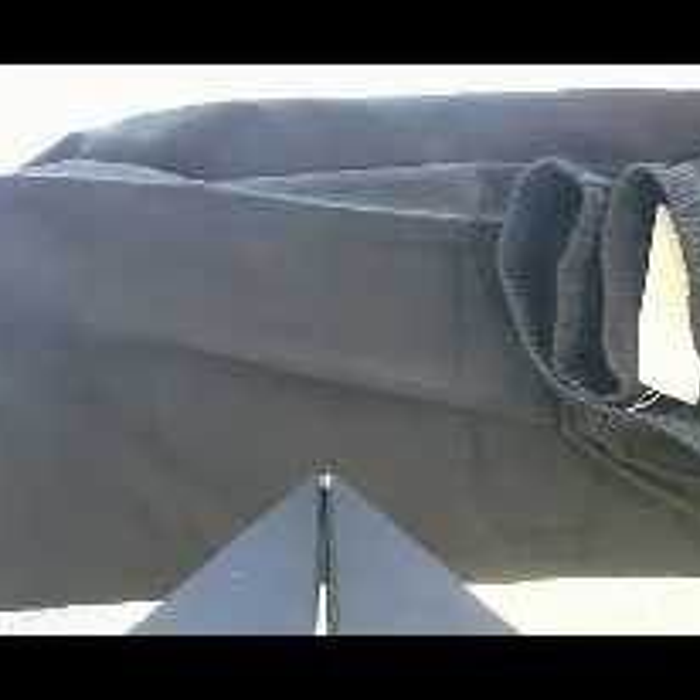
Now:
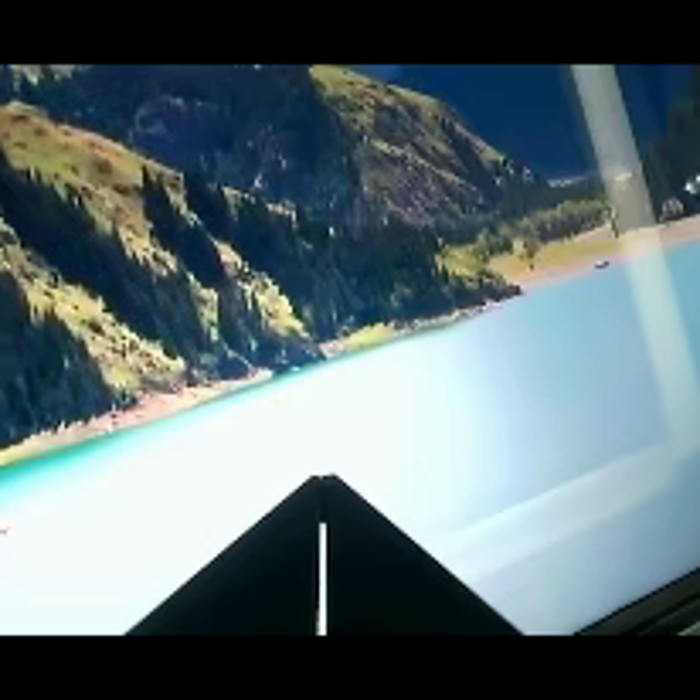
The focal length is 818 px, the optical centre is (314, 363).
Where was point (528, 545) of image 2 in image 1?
out of view
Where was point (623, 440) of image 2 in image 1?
out of view
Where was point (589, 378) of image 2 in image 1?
out of view
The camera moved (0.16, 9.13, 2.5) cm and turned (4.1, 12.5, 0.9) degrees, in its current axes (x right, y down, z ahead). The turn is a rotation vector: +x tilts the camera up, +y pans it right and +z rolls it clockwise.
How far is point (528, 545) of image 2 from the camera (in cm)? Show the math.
In image 1: out of view, so can't triangulate
Depth ≈ 36.0 cm
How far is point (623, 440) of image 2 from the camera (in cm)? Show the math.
In image 1: out of view, so can't triangulate
Depth ≈ 37.6 cm
